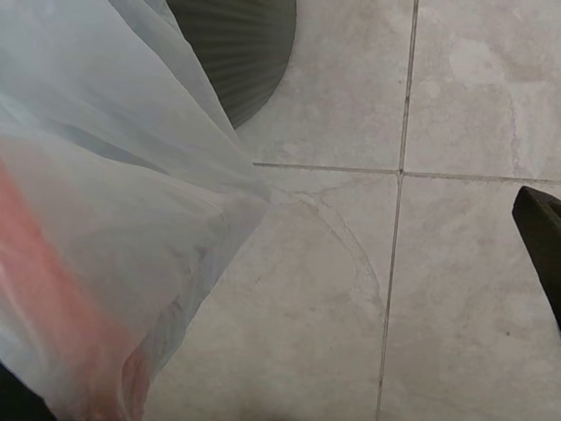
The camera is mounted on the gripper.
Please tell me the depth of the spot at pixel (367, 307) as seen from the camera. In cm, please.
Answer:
41.6
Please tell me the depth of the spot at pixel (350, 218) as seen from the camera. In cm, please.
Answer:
40.0
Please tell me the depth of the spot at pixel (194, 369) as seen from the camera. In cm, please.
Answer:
50.1
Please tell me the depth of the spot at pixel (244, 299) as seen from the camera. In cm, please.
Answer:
44.9
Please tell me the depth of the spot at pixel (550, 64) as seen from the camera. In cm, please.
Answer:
30.0
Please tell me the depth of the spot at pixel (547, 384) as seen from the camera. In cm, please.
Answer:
40.0
